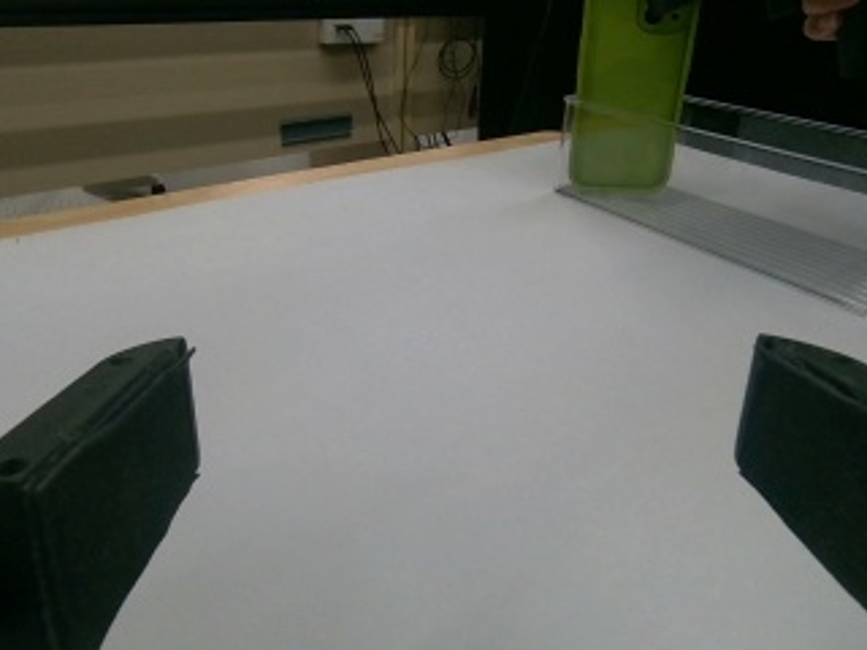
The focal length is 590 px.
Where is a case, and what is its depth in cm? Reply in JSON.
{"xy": [632, 90], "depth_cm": 43.6}
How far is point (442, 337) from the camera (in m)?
0.288
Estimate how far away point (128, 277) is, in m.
0.332
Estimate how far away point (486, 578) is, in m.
0.174
